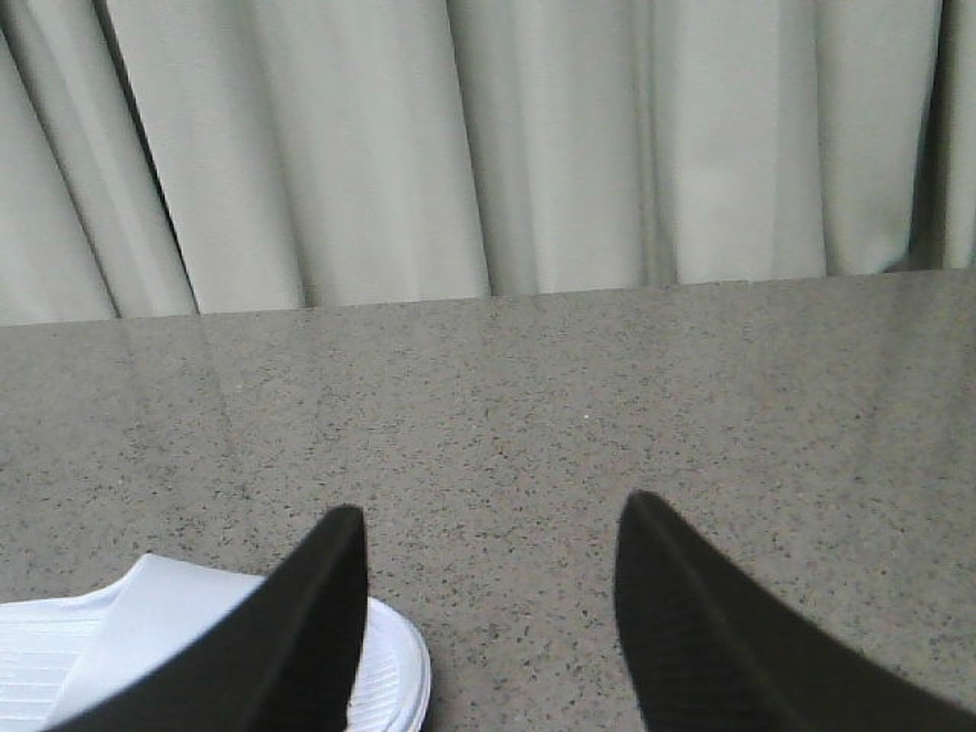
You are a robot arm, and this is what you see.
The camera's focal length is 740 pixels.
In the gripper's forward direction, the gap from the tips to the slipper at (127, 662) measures 11.6 cm.
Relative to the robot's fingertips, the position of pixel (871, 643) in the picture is lower.
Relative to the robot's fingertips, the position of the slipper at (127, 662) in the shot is lower.
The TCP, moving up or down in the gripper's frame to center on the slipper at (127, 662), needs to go 12.8 cm down.
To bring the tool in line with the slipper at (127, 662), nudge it left.
